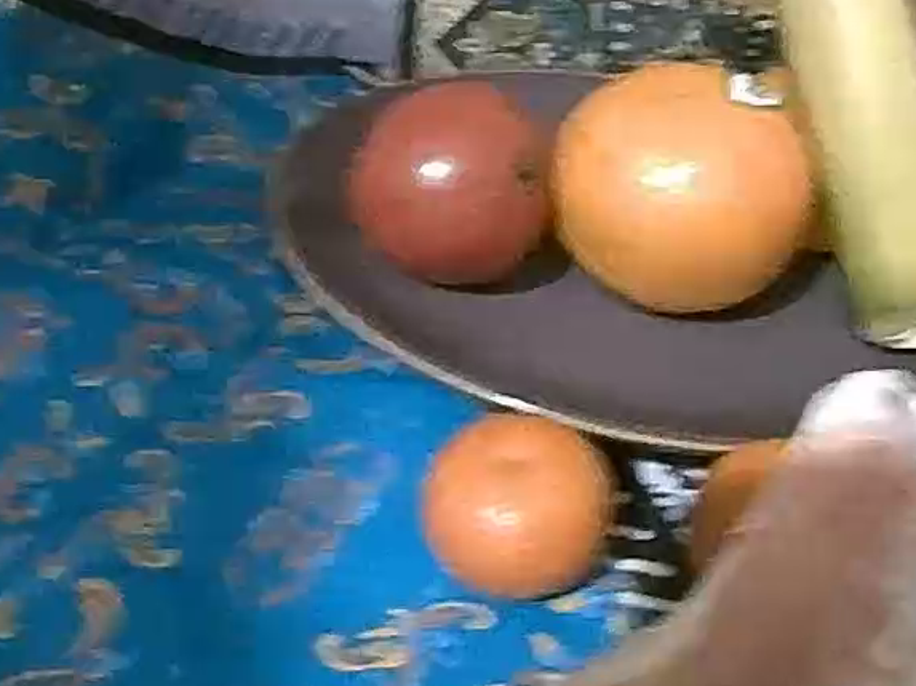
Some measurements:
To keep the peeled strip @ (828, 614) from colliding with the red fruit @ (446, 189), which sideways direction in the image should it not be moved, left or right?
left
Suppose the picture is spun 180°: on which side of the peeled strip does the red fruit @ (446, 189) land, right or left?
right
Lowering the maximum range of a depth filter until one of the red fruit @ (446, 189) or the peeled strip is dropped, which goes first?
the red fruit
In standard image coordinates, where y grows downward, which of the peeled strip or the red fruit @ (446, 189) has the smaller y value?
the red fruit
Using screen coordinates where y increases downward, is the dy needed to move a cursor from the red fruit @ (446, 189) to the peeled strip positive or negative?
positive
